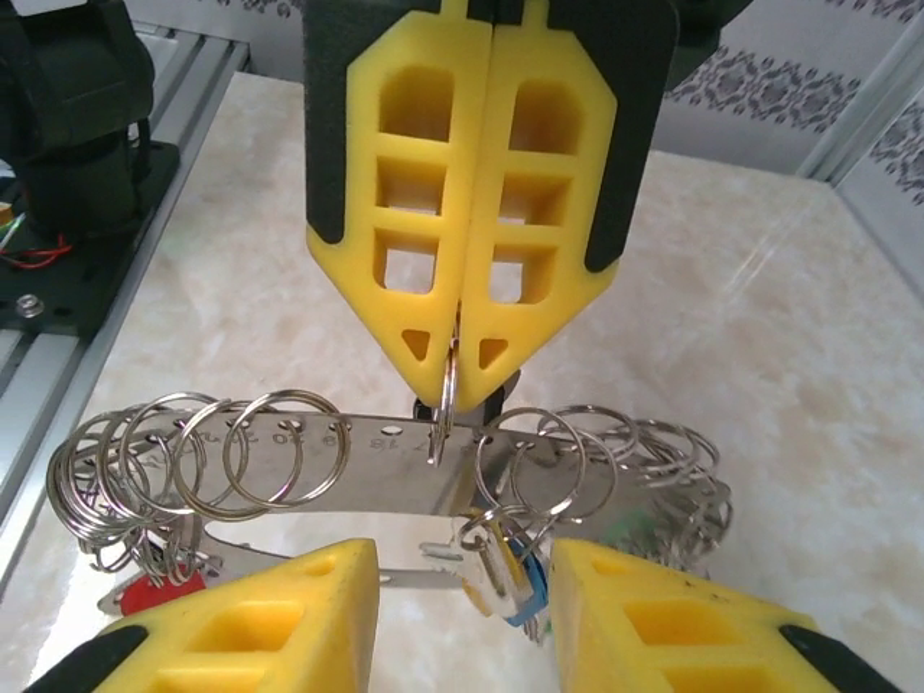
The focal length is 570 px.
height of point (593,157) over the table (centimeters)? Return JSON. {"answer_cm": 25.5}
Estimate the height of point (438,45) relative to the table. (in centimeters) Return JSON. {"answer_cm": 26.3}
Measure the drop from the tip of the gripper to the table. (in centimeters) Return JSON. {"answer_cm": 20.4}
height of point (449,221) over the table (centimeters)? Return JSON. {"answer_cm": 24.2}
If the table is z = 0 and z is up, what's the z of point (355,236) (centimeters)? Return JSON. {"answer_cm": 23.7}
